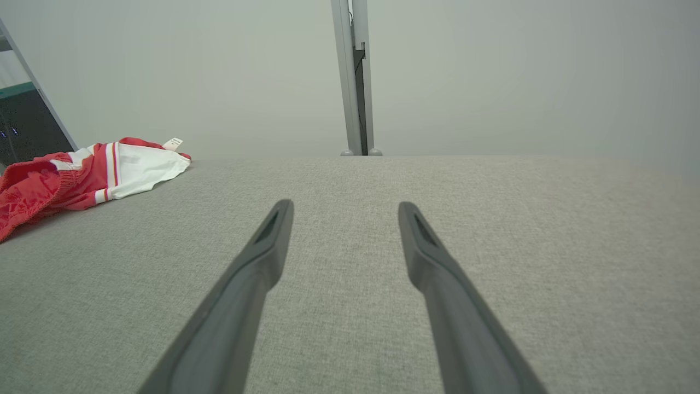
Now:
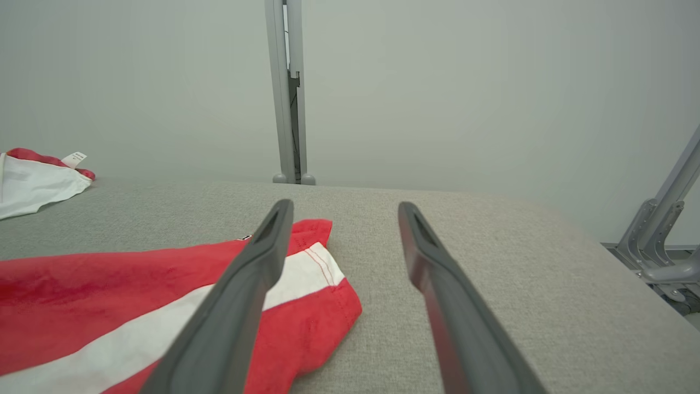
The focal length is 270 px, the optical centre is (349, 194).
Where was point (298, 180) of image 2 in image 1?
[366, 155]
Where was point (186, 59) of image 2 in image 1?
[256, 44]
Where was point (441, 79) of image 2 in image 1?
[522, 32]
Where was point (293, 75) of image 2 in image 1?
[358, 47]
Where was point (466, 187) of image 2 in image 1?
[551, 154]
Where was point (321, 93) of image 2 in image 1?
[387, 62]
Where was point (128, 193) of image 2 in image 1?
[223, 171]
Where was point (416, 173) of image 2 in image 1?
[492, 141]
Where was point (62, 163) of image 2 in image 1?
[164, 148]
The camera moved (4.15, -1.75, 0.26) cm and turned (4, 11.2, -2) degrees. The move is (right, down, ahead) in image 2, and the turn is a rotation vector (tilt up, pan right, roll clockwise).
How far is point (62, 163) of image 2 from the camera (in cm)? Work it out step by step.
Same point in image 1: (164, 148)
Lens distortion: too large to triangulate
Depth: about 42.8 cm
